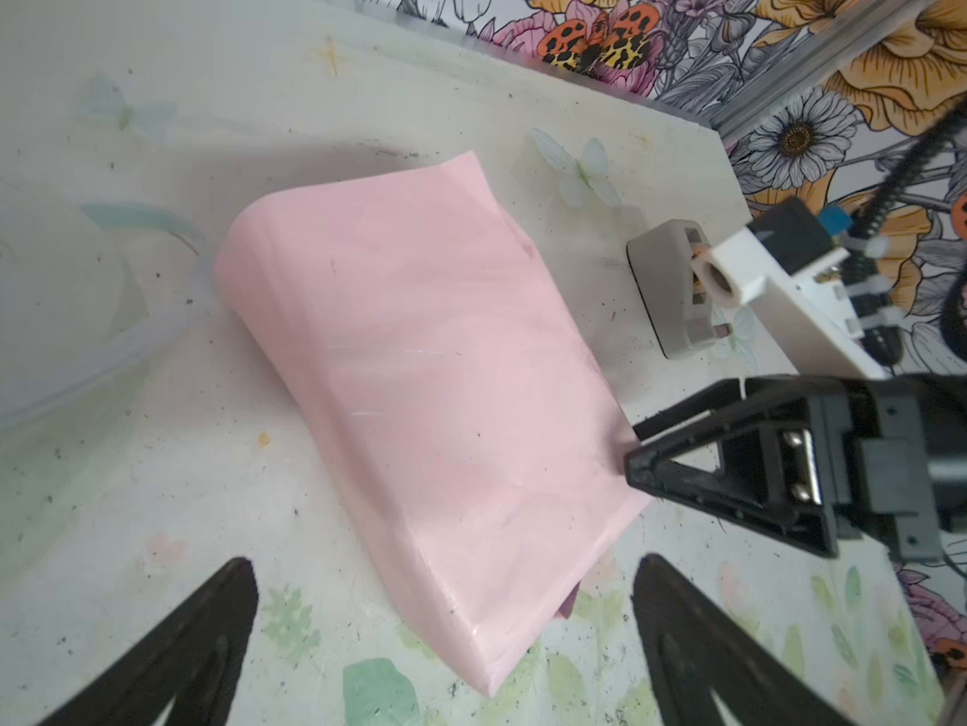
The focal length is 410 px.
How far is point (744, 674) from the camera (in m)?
0.06
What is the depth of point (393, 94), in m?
0.33
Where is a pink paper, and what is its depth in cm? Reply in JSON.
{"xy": [387, 285], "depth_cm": 19.1}
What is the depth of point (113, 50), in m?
0.24
